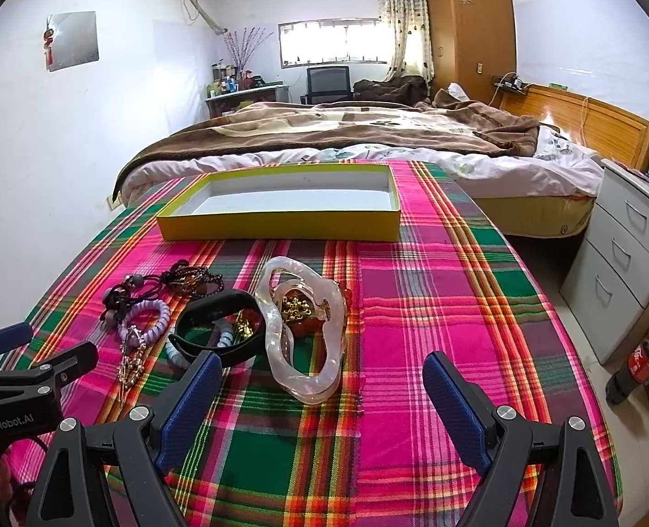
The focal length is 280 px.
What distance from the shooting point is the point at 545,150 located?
841 millimetres

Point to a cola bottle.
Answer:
(636, 370)

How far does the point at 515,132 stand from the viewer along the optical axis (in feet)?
3.202

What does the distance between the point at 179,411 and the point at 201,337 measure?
0.130 m

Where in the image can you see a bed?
(345, 133)

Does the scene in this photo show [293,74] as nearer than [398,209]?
No

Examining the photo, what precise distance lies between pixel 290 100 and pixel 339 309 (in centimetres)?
294.2

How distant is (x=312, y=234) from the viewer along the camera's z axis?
10.96 inches

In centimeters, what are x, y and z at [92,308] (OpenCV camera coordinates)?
(-24.3, 4.3, 21.7)

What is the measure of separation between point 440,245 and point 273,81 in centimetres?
298.9

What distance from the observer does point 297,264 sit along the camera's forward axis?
6.90 inches

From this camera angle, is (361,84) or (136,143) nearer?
(136,143)

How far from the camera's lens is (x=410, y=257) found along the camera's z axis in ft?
0.824

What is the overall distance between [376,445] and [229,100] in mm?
3006

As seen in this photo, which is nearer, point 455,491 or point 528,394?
point 455,491

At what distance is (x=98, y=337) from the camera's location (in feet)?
0.610

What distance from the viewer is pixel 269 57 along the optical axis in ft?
7.621

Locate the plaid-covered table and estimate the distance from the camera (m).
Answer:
(436, 338), 0.175 m

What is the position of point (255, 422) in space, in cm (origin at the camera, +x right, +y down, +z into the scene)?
(-3.8, 8.8, 13.5)

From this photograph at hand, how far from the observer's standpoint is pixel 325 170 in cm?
38.5
